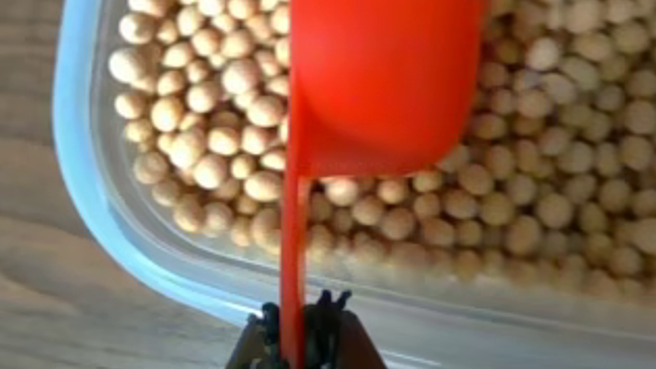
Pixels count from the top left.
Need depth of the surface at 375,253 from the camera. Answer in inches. The depth is 5.3 inches.
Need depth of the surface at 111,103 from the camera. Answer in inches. The depth is 5.2 inches.
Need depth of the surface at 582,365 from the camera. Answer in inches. The depth is 4.3 inches.
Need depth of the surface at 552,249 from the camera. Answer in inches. The depth is 5.4 inches.
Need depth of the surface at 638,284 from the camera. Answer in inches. The depth is 5.1 inches.
